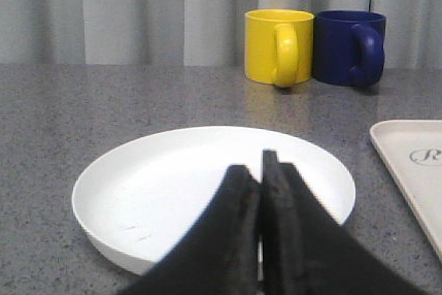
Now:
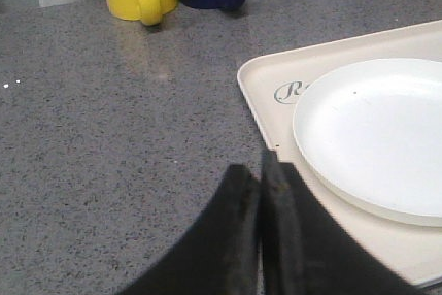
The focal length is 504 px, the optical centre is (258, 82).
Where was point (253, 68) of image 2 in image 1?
[387, 129]
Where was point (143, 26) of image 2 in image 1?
[276, 88]
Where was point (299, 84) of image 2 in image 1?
[438, 151]
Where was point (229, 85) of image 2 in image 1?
[359, 141]
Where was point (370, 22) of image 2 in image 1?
out of view
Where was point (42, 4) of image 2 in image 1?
[187, 63]
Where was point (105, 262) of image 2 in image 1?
hidden
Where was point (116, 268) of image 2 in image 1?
hidden
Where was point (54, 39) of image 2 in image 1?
[192, 86]
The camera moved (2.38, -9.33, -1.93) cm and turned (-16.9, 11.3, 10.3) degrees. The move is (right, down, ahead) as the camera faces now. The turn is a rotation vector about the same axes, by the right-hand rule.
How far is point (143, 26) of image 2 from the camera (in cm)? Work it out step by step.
Match in image 1: (276, 88)
Lens distortion: small
Corrected for the turn = (276, 88) rotated by (16.9, -11.3, -10.3) degrees = (161, -59)
Parallax in y = -59 - 26 = -85 px
Pixels from centre = -59 - 82 = -141 px
Depth = (focal length * move down - pixels from centre * move ahead) / parallax = (504 * (-9.33) - (-141) * (-1.93)) / (-85) = (-4702.32 - 272.13) / (-85) = -4974.45 / (-85) = 58.5 cm
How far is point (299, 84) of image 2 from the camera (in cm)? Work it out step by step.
Match in image 1: (438, 151)
Lens distortion: small
Corrected for the turn = (438, 151) rotated by (16.9, -11.3, -10.3) degrees = (329, -22)
Parallax in y = -22 - 84 = -106 px
Pixels from centre = -22 - 82 = -104 px
Depth = (focal length * move down - pixels from centre * move ahead) / parallax = (504 * (-9.33) - (-104) * (-1.93)) / (-106) = (-4702.32 - 200.72) / (-106) = -4903.04 / (-106) = 46.3 cm
